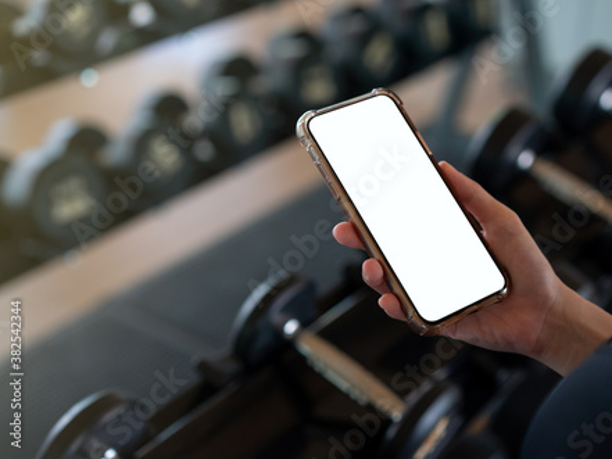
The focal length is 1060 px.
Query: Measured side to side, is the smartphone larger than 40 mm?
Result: yes
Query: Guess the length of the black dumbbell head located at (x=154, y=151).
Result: 140 mm
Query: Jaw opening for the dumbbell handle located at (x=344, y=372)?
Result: 26 mm
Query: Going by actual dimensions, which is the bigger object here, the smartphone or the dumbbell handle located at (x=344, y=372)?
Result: the smartphone
